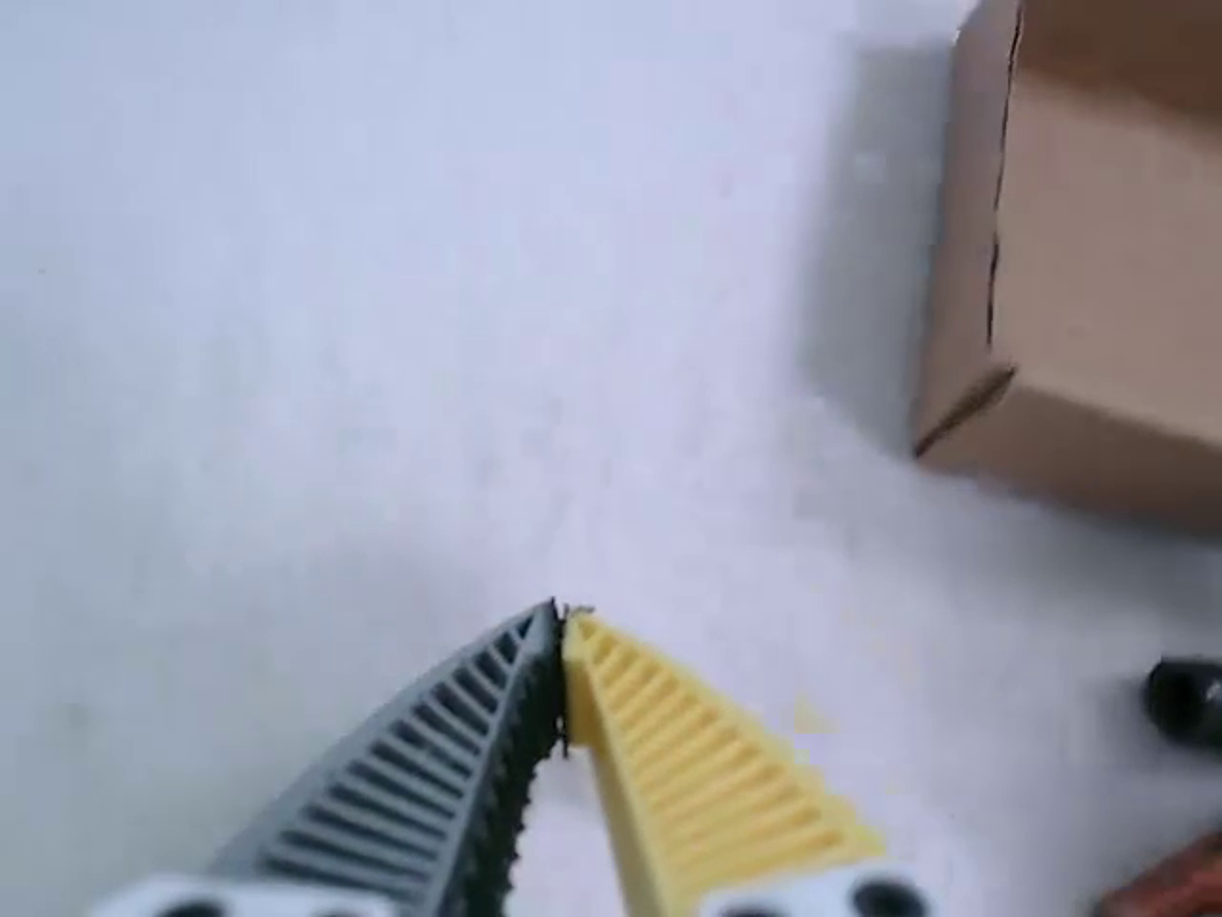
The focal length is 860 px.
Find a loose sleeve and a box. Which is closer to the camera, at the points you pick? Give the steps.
Loose sleeve: pixel (1184, 698), depth: about 17.2 cm
Box: pixel (1070, 251), depth: about 22.2 cm
Comparison: 17.2 < 22.2
Closer to the camera: loose sleeve
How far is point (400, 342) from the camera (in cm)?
19.2
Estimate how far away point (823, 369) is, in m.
0.203
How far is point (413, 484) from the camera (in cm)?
17.9
